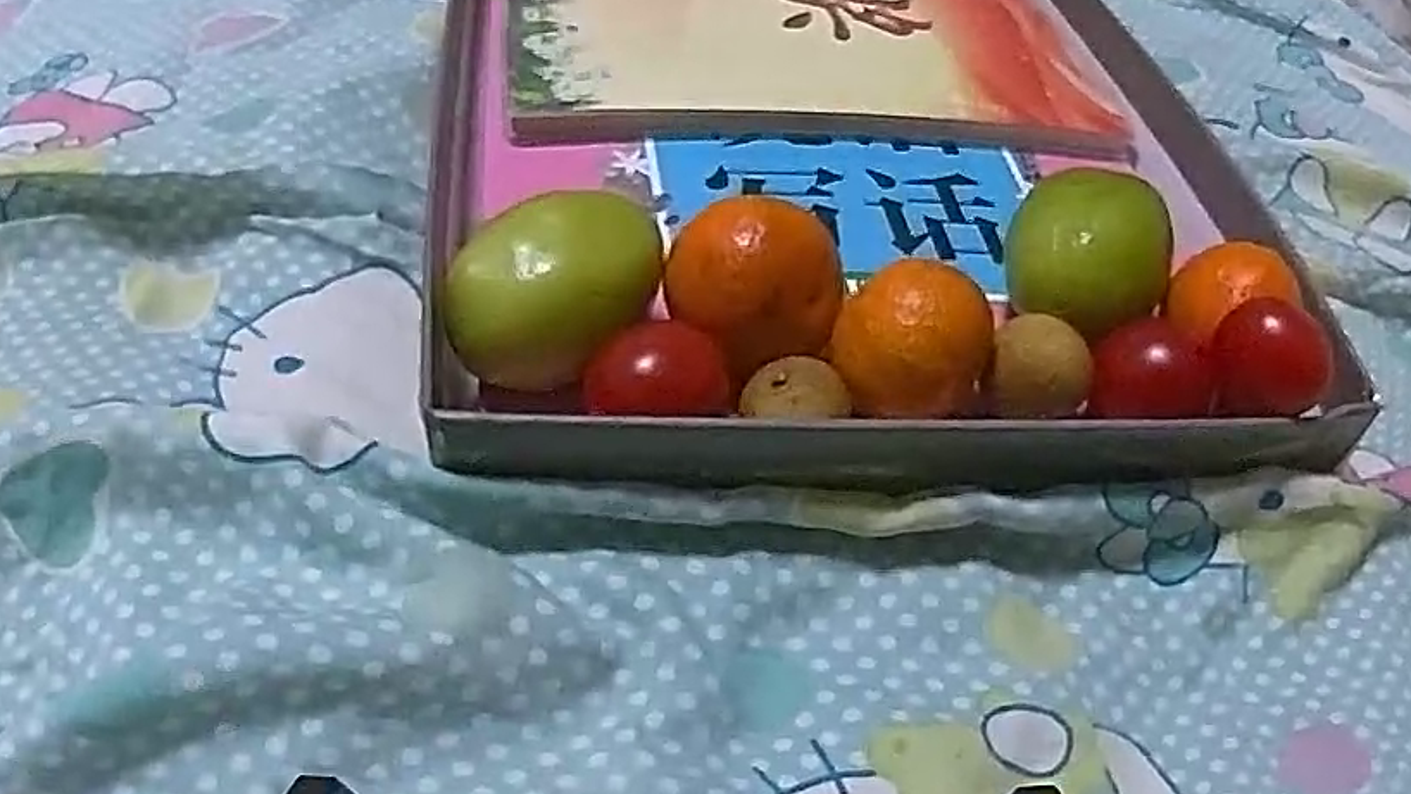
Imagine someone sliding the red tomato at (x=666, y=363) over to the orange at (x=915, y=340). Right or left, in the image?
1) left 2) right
2
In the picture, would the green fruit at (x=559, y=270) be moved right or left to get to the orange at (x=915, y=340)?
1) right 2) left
1
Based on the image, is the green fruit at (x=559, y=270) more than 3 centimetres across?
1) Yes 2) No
1
